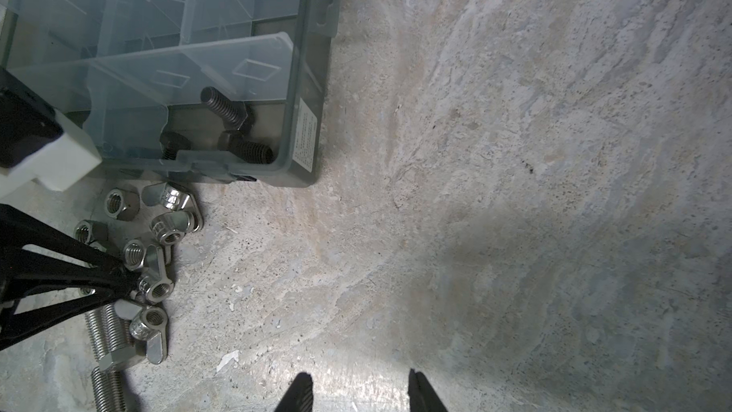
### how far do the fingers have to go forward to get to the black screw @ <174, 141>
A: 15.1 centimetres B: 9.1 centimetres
A

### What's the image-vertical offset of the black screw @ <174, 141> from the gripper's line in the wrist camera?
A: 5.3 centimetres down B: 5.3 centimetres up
B

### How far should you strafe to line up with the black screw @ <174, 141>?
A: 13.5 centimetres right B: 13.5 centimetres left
B

